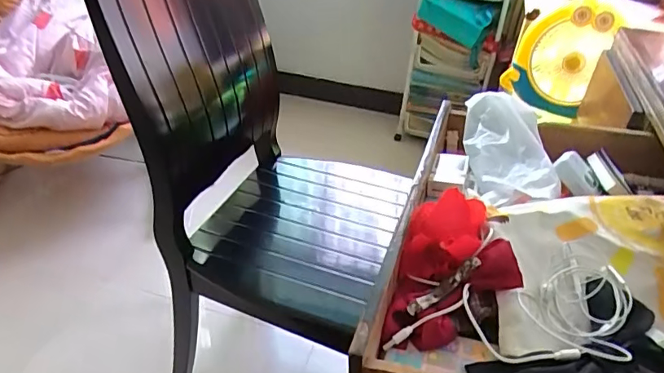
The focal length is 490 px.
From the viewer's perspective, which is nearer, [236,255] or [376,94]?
[236,255]

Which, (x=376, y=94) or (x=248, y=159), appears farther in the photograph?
(x=376, y=94)

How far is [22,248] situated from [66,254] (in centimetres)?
14.4

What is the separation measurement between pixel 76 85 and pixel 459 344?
1393 mm

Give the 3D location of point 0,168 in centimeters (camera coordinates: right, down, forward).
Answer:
(-103.1, -5.6, 154.5)

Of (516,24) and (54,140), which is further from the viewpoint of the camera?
(516,24)

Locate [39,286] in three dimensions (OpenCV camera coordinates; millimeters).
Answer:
(-862, 293, 1463)

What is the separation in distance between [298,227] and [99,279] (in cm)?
79.0

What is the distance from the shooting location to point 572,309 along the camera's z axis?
47.3cm

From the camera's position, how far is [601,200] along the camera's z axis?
1.858 feet

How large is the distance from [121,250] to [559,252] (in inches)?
49.77

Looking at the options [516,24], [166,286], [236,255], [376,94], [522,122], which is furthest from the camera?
[376,94]

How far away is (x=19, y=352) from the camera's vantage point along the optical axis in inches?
58.12

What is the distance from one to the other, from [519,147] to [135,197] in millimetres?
1173

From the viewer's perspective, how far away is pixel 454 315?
46.0cm

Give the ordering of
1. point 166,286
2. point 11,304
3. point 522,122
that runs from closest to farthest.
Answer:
point 522,122 < point 166,286 < point 11,304

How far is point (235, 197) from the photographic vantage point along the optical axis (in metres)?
1.01

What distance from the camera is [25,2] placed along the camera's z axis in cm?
164.3

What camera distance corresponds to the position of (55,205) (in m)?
1.55

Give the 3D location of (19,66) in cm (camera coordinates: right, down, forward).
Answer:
(-91.8, -35.1, 145.8)

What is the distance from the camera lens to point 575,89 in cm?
119.0

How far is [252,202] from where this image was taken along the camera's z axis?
1.01m

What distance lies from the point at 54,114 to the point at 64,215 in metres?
0.33
